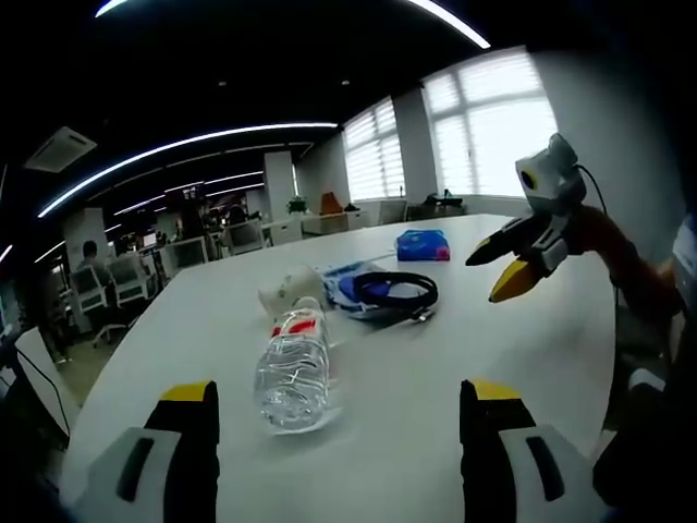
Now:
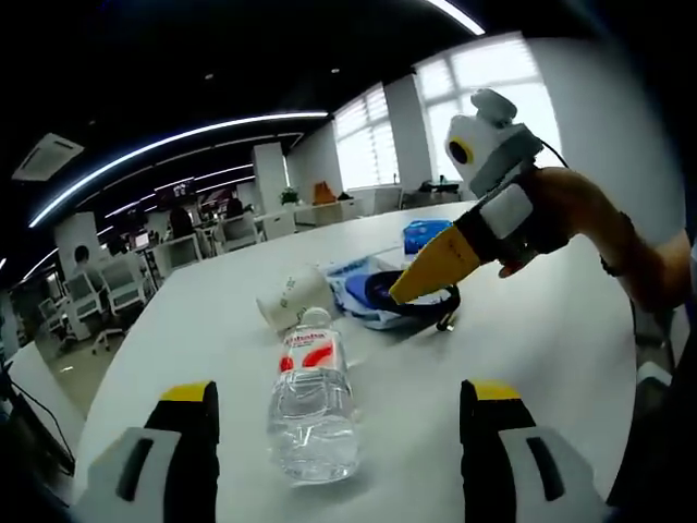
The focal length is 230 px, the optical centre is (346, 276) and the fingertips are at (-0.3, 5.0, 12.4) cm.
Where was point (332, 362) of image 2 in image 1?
[313, 331]
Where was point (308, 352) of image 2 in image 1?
[294, 323]
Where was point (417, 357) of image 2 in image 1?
[392, 342]
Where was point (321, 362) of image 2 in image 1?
[304, 330]
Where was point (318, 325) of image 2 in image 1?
[307, 307]
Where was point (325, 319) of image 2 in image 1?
[314, 306]
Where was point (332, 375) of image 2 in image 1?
[312, 340]
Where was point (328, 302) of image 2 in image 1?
[319, 295]
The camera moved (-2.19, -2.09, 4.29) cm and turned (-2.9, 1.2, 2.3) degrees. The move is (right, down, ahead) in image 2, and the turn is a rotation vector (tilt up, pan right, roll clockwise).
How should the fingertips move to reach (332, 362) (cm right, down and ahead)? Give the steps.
In image 1: (313, 331)
Lens distortion: small
Without the rotation = (313, 331) rotated by (2.9, -1.2, -2.3) degrees = (310, 320)
Shift in y = 320 - 362 = -42 px
Pixels from centre = 320 - 276 = 44 px
Depth = (focal length * move down - pixels from centre * move ahead) / shift = (230 * (-2.09) - 44 * 4.29) / (-42) = (-480.7 - 188.76) / (-42) = -669.46 / (-42) = 15.9 cm
Right of the camera ~ -1.0 cm
Down from the camera ~ 6.3 cm
From the fingertips = (right, down, depth) - fingertips = (-1.0, 6.3, 15.9) - (-0.3, 5.0, 12.4) = (-0.7, 1.3, 3.5) cm
If I closed now, would that point be between the fingertips? no
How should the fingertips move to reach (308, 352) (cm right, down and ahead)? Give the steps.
In image 1: (294, 323)
Lens distortion: small
Without the rotation = (294, 323) rotated by (2.9, -1.2, -2.3) degrees = (291, 313)
Shift in y = 313 - 352 = -39 px
Pixels from centre = 313 - 276 = 37 px
Depth = (focal length * move down - pixels from centre * move ahead) / shift = (230 * (-2.09) - 37 * 4.29) / (-39) = (-480.7 - 158.73) / (-39) = -639.43 / (-39) = 16.4 cm
Right of the camera ~ -2.8 cm
Down from the camera ~ 5.7 cm
From the fingertips = (right, down, depth) - fingertips = (-2.8, 5.7, 16.4) - (-0.3, 5.0, 12.4) = (-2.5, 0.7, 4.0) cm
If I closed now, would that point be between the fingertips? no
